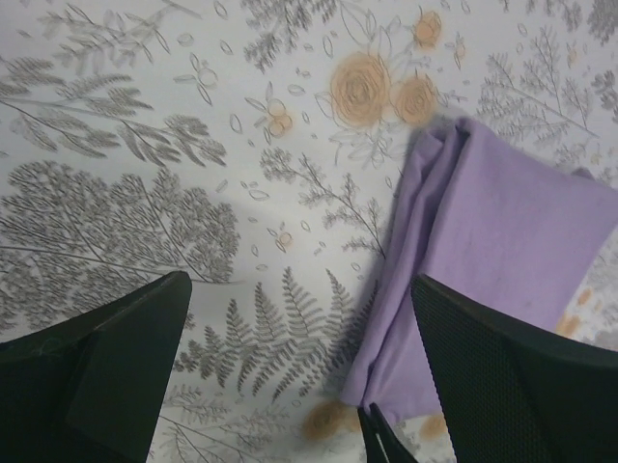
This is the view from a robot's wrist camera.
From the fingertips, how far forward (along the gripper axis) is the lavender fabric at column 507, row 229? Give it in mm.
104 mm from the fingertips.
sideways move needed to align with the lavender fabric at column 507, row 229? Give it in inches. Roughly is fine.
Probably 6 in right.
